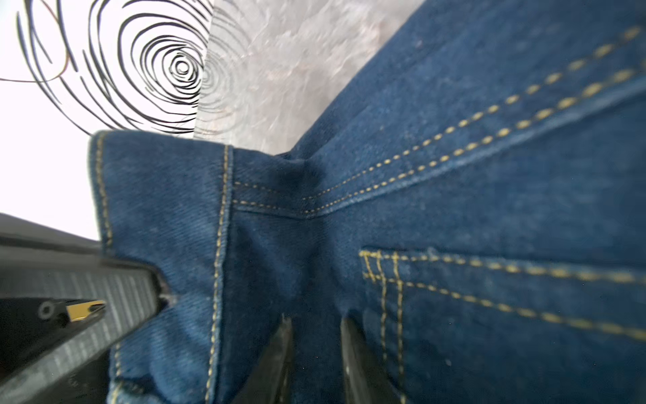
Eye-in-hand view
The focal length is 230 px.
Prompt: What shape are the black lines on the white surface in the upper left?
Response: They are curved, forming roughly concentric rings.

Prompt: Pixel (236,233) farther than the stitched pocket at (489,315) by? Roughly is fine.
Response: 3 cm

Prompt: Now determine: pixel (178,148) or pixel (306,159), which is farther from the camera?
Response: pixel (306,159)

Prompt: How far is it from pixel (152,129) over to the stitched pocket at (489,315)? Roughly is fine.
Response: 52 cm

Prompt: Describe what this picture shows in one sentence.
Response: A close-up of dark blue denim with yellowish stitching, with gripper parts at the left and bottom edges and a white surface with black curved lines behind it.

Prompt: Say whether pixel (152,129) sits closer to the lens than pixel (363,272) does.
Response: no

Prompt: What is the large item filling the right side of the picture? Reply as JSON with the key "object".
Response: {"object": "blue denim garment"}

